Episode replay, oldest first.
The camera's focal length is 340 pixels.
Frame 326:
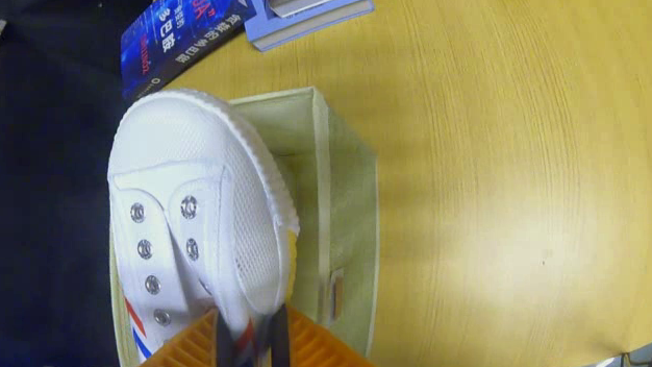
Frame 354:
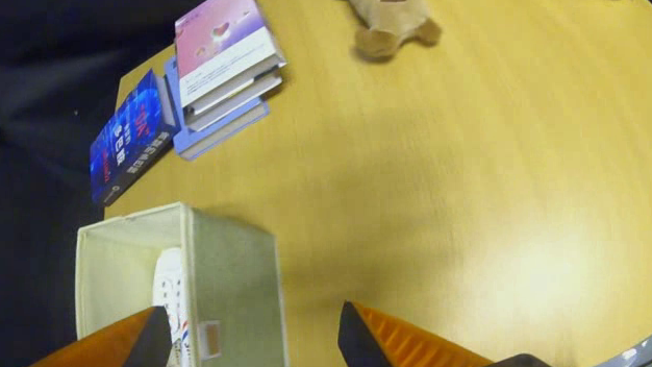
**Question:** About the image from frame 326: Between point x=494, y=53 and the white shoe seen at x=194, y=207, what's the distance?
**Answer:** Approximately 359 mm.

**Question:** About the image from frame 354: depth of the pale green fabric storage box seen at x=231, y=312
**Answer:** I'd say 294 mm.

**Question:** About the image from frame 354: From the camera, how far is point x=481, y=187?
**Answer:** Roughly 347 mm.

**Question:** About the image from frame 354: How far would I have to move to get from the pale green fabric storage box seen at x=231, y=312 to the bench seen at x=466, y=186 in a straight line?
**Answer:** The distance is about 282 mm.

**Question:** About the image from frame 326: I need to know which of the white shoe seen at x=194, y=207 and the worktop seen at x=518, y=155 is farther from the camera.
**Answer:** It's the worktop.

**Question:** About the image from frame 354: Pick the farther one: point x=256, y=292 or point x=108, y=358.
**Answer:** I'd go with point x=256, y=292.

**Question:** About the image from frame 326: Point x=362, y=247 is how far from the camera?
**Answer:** The depth is 287 mm.

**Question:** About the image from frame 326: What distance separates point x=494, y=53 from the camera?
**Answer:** Maybe 323 mm.

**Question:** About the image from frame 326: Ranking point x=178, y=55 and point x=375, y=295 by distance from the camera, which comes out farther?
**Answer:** It's point x=178, y=55.

